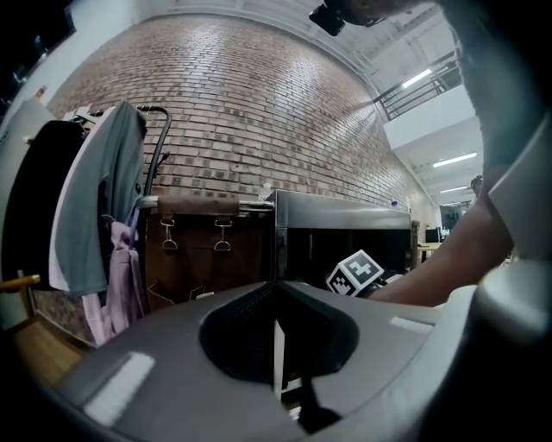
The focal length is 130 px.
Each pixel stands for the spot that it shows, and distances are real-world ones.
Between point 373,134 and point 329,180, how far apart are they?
5.130 ft

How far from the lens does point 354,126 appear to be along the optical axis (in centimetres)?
129.5

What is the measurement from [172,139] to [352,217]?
3.074ft

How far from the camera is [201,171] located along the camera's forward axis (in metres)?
0.615

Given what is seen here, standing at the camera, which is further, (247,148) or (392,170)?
(392,170)

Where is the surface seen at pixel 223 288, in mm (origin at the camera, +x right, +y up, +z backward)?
(-107, -143, -239)

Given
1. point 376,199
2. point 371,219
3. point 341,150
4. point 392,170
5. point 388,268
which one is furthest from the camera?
point 392,170

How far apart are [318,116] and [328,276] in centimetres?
134.8

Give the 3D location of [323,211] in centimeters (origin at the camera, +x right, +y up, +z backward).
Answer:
(10.9, 1.9, -29.1)

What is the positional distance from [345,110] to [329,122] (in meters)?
0.611

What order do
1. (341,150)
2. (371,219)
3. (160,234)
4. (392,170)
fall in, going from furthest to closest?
(392,170), (341,150), (371,219), (160,234)

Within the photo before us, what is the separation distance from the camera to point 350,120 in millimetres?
1279

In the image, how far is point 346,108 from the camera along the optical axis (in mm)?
1297

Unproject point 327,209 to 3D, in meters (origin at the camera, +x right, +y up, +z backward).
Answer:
(0.122, 0.024, -0.295)

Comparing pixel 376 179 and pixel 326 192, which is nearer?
pixel 326 192

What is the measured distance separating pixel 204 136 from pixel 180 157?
18.6cm

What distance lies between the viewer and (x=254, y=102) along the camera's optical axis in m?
0.774

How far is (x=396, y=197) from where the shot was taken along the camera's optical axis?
1574 mm

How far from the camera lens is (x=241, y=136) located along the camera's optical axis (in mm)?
718

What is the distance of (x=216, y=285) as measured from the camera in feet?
0.772

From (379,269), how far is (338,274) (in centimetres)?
7.9

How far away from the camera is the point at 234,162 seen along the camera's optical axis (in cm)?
69.0

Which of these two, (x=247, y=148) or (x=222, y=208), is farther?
(x=247, y=148)
